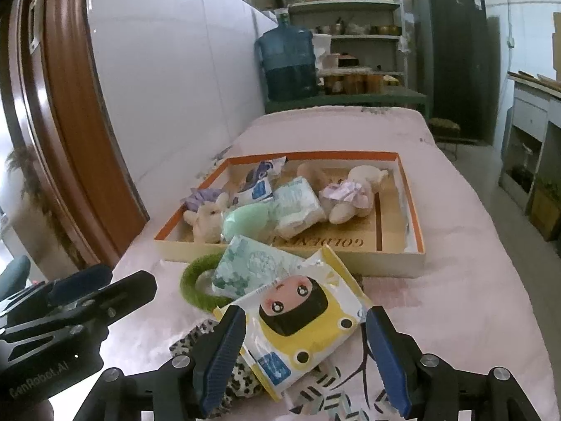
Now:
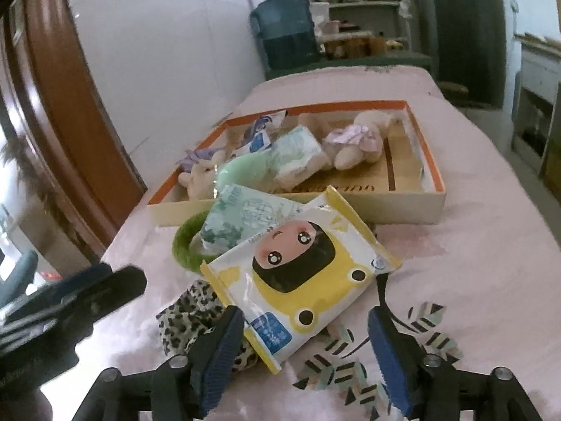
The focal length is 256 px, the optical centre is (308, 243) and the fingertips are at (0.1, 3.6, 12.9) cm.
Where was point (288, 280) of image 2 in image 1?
[288, 326]
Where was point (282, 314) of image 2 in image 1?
[283, 354]
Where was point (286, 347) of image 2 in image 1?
[286, 380]
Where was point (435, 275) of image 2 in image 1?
[412, 323]
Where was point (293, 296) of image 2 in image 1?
[292, 339]
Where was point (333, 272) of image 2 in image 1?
[325, 320]
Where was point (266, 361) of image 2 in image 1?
[269, 391]
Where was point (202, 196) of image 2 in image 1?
[208, 238]
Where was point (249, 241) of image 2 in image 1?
[256, 292]
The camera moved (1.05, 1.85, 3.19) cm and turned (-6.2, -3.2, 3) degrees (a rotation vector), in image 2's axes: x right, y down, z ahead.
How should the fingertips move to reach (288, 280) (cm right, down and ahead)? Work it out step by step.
In image 1: (288, 326)
Lens distortion: small
Without the rotation = (288, 326) rotated by (6.2, 3.2, -3) degrees = (306, 297)
Parallax in x = 306 - 288 = 18 px
Pixels from centre = 306 - 308 = -2 px
Depth = (focal length · move right - pixels from centre · move ahead) / parallax = (256 · 1.05 - (-2) · 3.19) / 18 = (268.8 - (-6.38)) / 18 = 275.18 / 18 = 15.3 cm
Right of the camera = (x - centre x) · depth / focal length = (288 - 308) · 15.3 / 256 = -1.2 cm
Down from the camera = (y - centre y) · depth / focal length = (280 - 243) · 15.3 / 256 = 2.2 cm
Offset = (right, down, depth) - fingertips = (-1.2, 2.2, 15.3) - (0.1, 3.6, 12.9) = (-1.3, -1.4, 2.4) cm
Between the fingers? no
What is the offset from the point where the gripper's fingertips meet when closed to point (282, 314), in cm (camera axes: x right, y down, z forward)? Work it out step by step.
In image 1: (283, 354)
Lens distortion: too large to triangulate
Depth by eye ≈ 14.0 cm
Right of the camera = (x - centre x) · depth / focal length = (282 - 308) · 14.0 / 256 = -1.4 cm
Down from the camera = (y - centre y) · depth / focal length = (314 - 243) · 14.0 / 256 = 3.9 cm
Offset = (right, down, depth) - fingertips = (-1.4, 3.9, 14.0) - (0.1, 3.6, 12.9) = (-1.5, 0.3, 1.1) cm
Between the fingers? maybe
